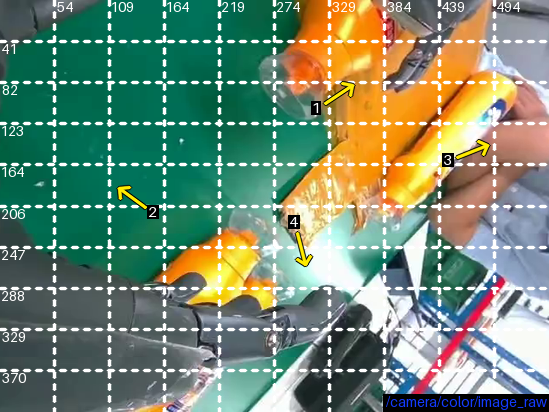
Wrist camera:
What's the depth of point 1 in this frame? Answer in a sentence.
The range from the camera to point 1 is 41.1 centimetres.
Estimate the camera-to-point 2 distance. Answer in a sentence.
The estimated depth of point 2 from the camera is 28.4 centimetres.
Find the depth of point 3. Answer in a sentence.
The camera sees point 3 at a depth of 64.6 centimetres.
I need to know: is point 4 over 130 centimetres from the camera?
No.
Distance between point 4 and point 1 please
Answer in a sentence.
The direct distance between point 4 and point 1 works out to 26.3 centimetres.
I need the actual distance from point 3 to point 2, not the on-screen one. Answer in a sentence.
The distance of point 3 from point 2 is about 60.7 centimetres.
